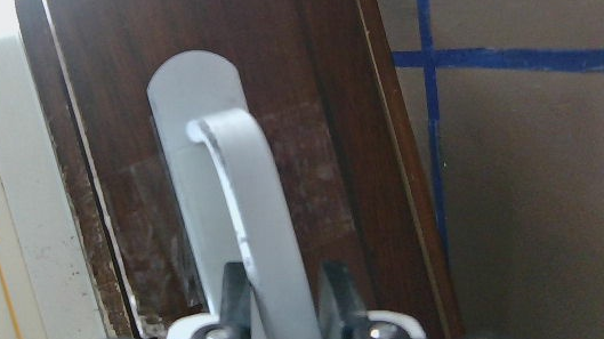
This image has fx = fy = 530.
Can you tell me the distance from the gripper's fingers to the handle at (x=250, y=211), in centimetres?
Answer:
I estimate 3.8 centimetres.
